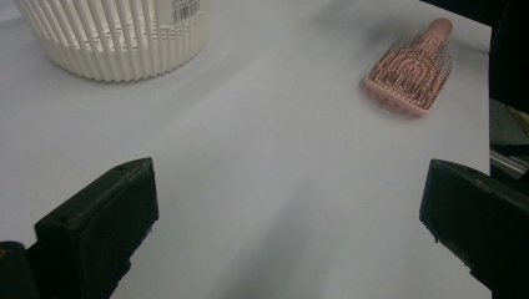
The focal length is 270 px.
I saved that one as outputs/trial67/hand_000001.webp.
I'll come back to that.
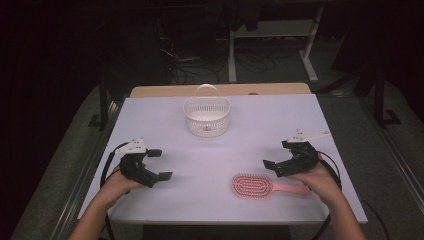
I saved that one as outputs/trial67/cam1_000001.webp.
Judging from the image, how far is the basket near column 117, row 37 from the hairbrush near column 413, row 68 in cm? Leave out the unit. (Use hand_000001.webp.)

29.3

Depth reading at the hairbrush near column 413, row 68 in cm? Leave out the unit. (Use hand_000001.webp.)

30.1

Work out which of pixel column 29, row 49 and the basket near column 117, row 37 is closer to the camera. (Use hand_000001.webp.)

basket near column 117, row 37

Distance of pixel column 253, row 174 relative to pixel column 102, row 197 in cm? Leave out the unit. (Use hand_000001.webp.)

13.3

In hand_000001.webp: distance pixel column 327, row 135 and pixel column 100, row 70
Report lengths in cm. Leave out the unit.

19.1

